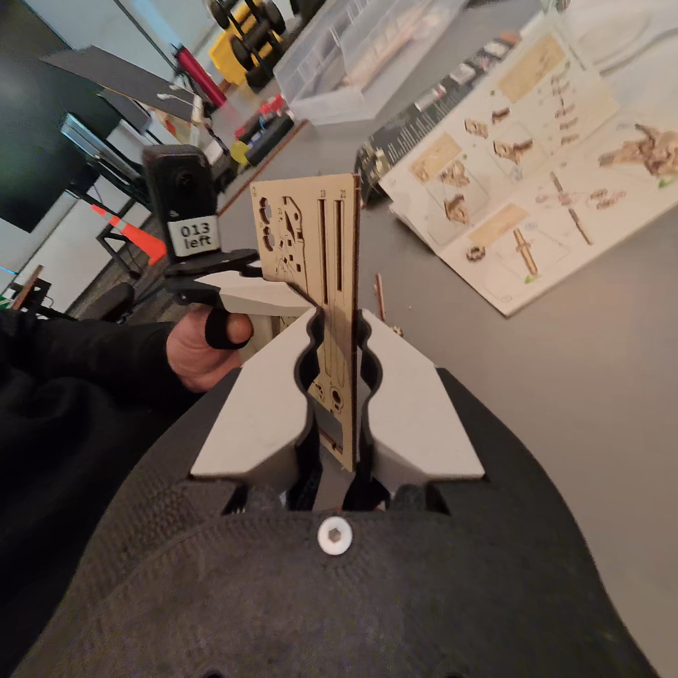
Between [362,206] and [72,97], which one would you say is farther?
[72,97]

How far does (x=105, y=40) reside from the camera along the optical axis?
3.230 meters

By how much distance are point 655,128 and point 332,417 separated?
305 mm

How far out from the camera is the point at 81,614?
0.044 m

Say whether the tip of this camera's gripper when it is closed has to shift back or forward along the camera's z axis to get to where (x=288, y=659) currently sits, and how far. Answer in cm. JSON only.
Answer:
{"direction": "back", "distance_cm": 11.5}

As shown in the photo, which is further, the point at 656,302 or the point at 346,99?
the point at 346,99

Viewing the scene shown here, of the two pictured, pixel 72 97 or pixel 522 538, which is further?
pixel 72 97

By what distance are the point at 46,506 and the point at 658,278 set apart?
1.298 feet

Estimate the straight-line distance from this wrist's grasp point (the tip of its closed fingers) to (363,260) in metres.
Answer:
0.177

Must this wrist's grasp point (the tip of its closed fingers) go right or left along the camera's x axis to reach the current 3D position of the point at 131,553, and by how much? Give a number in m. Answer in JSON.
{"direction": "left", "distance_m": 0.037}

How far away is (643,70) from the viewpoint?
220 millimetres

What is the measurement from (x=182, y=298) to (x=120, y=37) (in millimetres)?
5199

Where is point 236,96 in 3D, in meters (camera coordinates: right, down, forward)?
(-0.425, -1.007, 1.181)

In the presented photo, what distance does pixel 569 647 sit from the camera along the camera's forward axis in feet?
0.126

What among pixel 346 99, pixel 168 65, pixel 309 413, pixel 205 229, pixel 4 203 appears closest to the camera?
pixel 309 413

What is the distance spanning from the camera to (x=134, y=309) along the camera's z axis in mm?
2940

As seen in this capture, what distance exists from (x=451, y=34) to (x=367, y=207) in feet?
1.068

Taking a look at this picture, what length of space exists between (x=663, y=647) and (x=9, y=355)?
1.605 ft

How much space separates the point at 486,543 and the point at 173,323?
33.5 cm

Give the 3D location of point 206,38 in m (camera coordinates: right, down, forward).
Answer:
(-1.662, -3.755, 3.557)

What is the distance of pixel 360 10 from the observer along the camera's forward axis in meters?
0.529

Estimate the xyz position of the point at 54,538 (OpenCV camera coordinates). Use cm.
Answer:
(-17.7, 12.4, 17.7)

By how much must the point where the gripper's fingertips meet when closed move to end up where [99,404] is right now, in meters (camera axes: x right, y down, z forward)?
(-0.217, 0.074, 0.105)

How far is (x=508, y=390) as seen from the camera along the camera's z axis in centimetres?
18.0

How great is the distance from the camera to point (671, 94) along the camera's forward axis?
0.654 feet

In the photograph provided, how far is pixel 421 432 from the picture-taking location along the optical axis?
0.072 metres

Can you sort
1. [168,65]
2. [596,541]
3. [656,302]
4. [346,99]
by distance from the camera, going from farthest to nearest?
[168,65]
[346,99]
[656,302]
[596,541]
